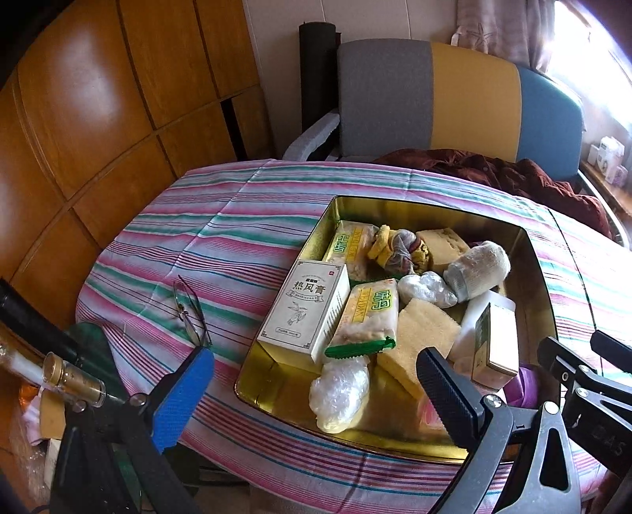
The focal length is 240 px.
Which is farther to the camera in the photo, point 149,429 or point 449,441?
point 449,441

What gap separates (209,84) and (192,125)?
0.727 ft

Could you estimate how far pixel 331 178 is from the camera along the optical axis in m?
0.44

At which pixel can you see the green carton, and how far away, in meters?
[494,341], 0.138 meters

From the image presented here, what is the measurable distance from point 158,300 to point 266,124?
123.5cm

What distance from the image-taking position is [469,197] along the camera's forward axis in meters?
0.36

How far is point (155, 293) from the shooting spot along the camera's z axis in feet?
1.02

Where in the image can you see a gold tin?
(532,253)

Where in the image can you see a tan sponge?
[422,335]

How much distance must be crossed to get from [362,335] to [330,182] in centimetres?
34.3

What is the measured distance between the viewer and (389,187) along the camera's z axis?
40.0cm

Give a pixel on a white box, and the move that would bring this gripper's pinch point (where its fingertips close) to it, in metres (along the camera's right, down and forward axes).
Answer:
(304,309), offset (-0.008, -0.007, 0.069)

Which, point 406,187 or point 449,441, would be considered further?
point 406,187

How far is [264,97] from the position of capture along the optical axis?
1073 millimetres

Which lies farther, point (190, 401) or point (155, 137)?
point (155, 137)

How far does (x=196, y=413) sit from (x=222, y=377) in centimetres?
5.1

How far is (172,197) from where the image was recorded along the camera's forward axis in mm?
532

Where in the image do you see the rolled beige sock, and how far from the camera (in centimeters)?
(478,269), 18.9 centimeters

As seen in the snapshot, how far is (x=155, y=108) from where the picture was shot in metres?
0.53

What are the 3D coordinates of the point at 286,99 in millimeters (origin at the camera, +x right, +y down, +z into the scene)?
(-150, -973, 1068)

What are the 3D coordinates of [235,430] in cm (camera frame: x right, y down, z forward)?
(-7.3, 14.4, 18.3)

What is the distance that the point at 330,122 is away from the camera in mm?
778
